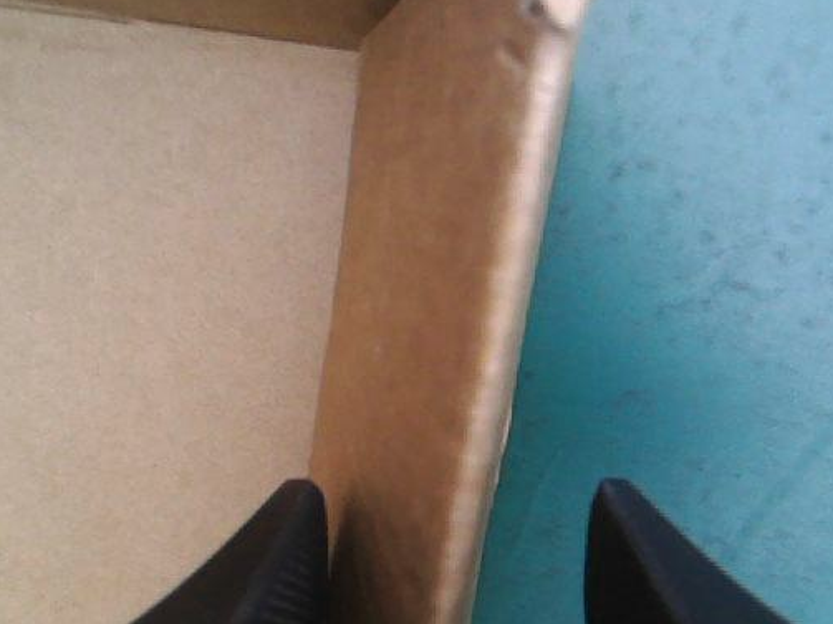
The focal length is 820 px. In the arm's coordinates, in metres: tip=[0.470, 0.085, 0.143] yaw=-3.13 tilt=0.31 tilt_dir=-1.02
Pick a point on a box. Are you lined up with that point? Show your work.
Box: at (231, 201)
Spot straight below the gripper: (452, 538)
Gap right in the image ≈ -0.061 m
Gap up in the image ≈ 0.052 m
Image right, in the arm's axes = (cos(yaw), sin(yaw)) = (cos(-3.13), sin(-3.13)) = (-1.000, -0.012)
Image up, in the arm's axes = (-sin(yaw), cos(yaw)) = (0.012, -1.000)
Move = gap right · image right + gap up · image up = -0.061 · (-1.000, -0.012) + 0.052 · (0.012, -1.000) = (0.062, -0.051) m
Goal = tip + move = (0.470, 0.085) + (0.062, -0.051) = (0.532, 0.034) m
Length of the move = √(0.062² + (-0.051)²) = 0.080 m
Lined up (within 0.02 m)? 0.080 ≥ 0.02, so no
